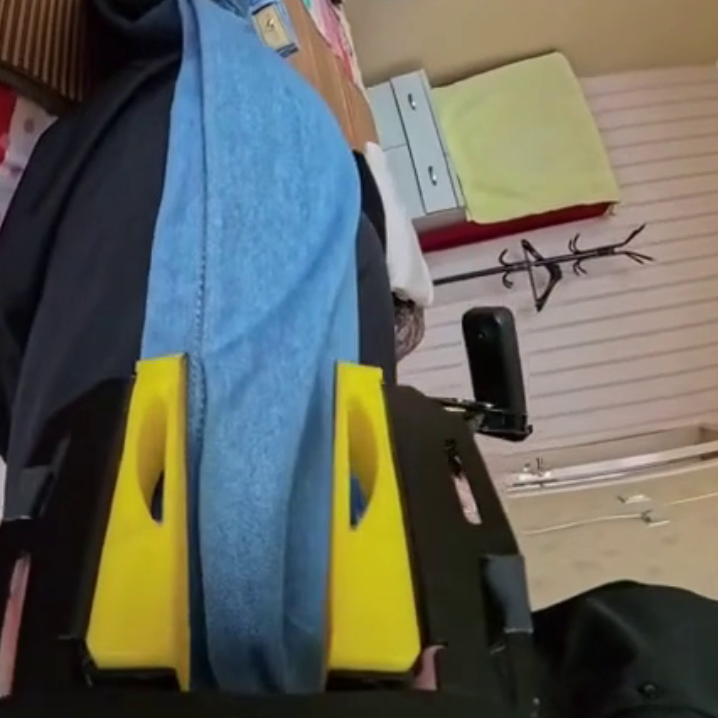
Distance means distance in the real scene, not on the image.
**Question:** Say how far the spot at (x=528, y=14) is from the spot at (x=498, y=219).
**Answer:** 5.1 feet.

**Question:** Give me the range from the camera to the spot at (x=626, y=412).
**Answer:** 11.8 feet.

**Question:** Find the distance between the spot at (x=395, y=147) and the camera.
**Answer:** 11.0 feet.

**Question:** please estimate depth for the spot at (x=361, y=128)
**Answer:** 6.0 feet.

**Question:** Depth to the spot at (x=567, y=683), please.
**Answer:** 1.4 feet.

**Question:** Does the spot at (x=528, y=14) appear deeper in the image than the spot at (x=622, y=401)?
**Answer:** Nope.

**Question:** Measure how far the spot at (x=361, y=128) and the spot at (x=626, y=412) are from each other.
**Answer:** 10.1 feet.

